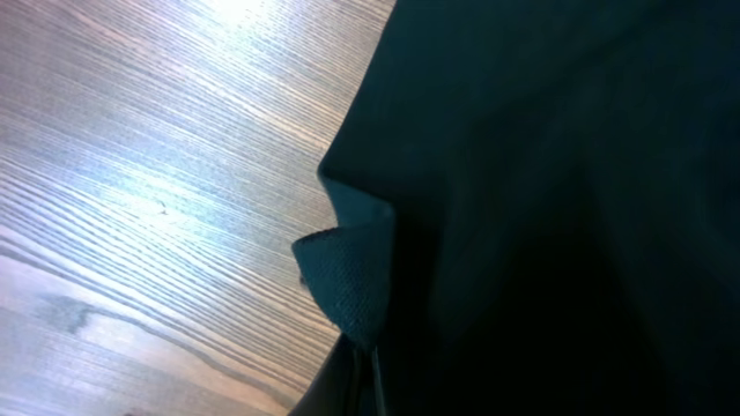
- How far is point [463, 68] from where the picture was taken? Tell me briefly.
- That's 248 millimeters.
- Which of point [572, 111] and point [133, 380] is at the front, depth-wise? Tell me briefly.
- It looks like point [572, 111] is nearer.
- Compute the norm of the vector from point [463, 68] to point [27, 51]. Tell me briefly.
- I'd say 313 millimeters.
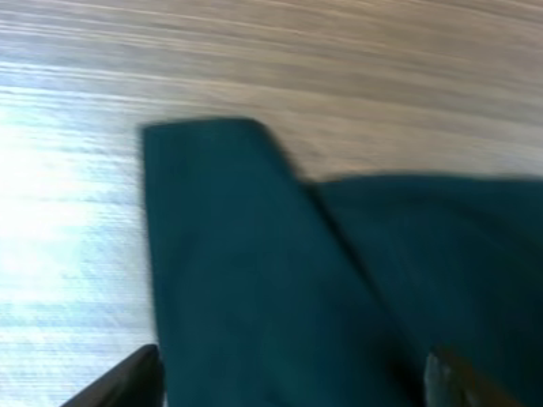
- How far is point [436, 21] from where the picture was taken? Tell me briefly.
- That's 264 millimeters.
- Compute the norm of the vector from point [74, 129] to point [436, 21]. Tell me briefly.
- I'd say 220 millimeters.
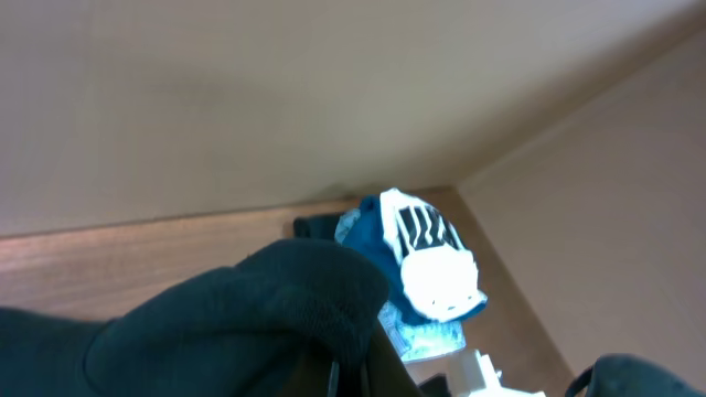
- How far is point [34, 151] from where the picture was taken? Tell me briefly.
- That's 329 millimeters.
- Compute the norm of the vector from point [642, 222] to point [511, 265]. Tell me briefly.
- I'd say 298 millimeters.
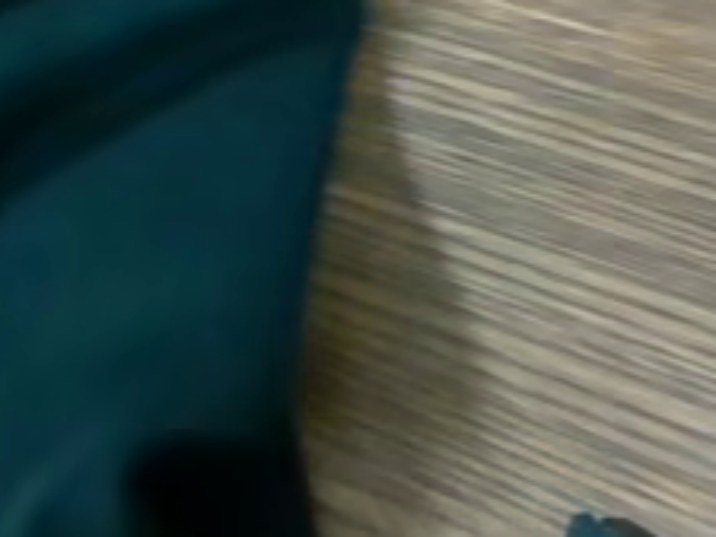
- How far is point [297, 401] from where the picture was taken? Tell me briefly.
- That's 154 millimeters.
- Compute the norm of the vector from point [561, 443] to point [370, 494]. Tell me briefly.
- I'd say 27 millimeters.
